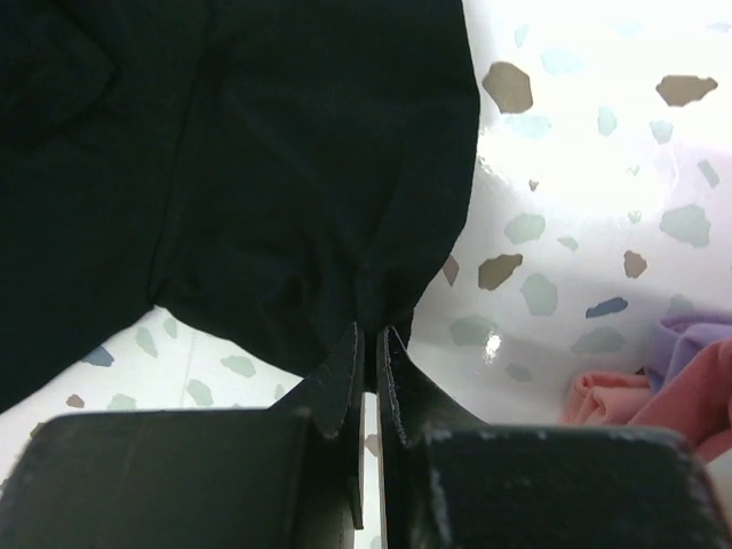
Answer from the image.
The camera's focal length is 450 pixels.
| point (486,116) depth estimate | 17.3 centimetres. |
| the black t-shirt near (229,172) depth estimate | 19.0 centimetres. |
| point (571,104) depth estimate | 16.7 centimetres. |
